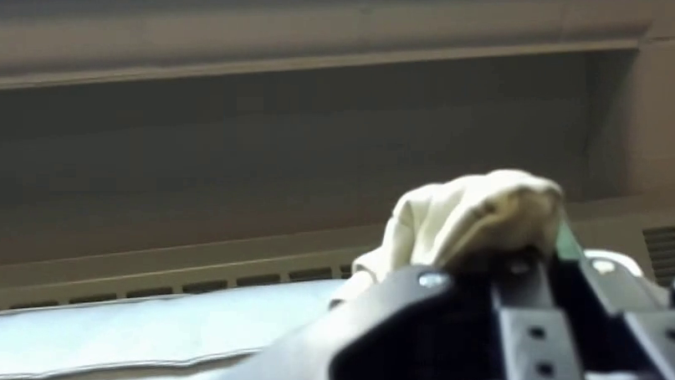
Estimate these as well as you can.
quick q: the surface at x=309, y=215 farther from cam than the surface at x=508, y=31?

Yes.

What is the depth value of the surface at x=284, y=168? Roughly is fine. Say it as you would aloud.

Thirty inches.

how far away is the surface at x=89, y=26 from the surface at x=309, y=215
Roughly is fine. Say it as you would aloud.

Thirteen inches.

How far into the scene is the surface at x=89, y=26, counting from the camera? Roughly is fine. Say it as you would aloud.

Twenty-two inches.

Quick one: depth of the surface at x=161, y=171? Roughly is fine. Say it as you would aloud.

Thirty inches.

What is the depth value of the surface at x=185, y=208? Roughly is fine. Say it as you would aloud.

Thirty-one inches.

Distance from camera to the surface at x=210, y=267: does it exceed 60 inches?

No.

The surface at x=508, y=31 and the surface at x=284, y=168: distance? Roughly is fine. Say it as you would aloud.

Thirteen inches.

